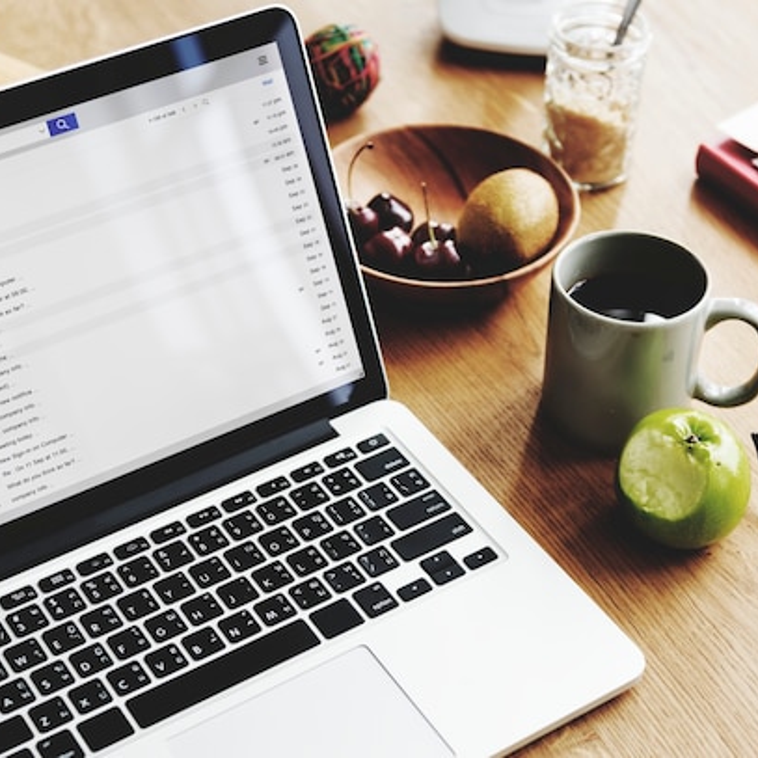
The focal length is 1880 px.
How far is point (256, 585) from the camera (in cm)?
88.5
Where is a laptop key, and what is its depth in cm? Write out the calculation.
Pixel: (222, 673)
Endpoints: (133, 716), (311, 630)
Size in pixels = √((311 − 133)² + (716 − 630)²) = 198 px
Real size ≈ 9.0 cm
Distance from the camera = focal length × real size / size in pixels = 1880 × 9.0 / 198 = 85.5 cm
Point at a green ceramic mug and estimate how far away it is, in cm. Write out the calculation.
Pixel: (634, 336)
Endpoints: (542, 405), (708, 278)
Size in pixels = √((708 − 542)² + (405 − 278)²) = 209 px
Real size ≈ 10.6 cm
Distance from the camera = focal length × real size / size in pixels = 1880 × 10.6 / 209 = 95.3 cm
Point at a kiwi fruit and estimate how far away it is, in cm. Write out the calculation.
Pixel: (509, 216)
Endpoints: (464, 250), (550, 187)
Size in pixels = √((550 − 464)² + (250 − 187)²) = 107 px
Real size ≈ 5.9 cm
Distance from the camera = focal length × real size / size in pixels = 1880 × 5.9 / 107 = 103.7 cm
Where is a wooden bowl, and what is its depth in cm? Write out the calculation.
Pixel: (447, 198)
Endpoints: (338, 146), (557, 250)
Size in pixels = √((557 − 338)² + (250 − 146)²) = 242 px
Real size ≈ 14.5 cm
Distance from the camera = focal length × real size / size in pixels = 1880 × 14.5 / 242 = 112.6 cm
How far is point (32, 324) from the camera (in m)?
0.888
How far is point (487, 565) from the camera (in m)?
0.898
